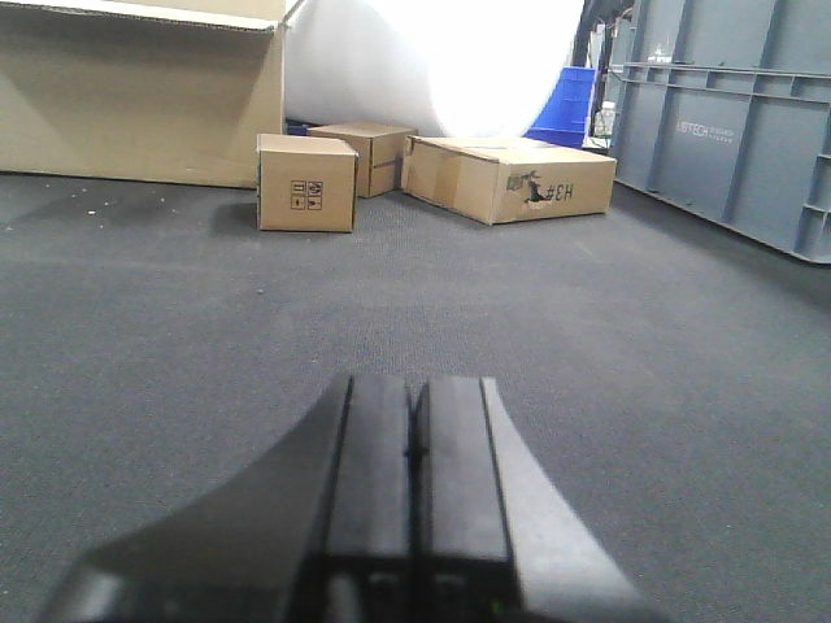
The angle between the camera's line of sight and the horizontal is 22 degrees.
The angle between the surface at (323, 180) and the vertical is 3 degrees.
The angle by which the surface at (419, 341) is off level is 0 degrees.
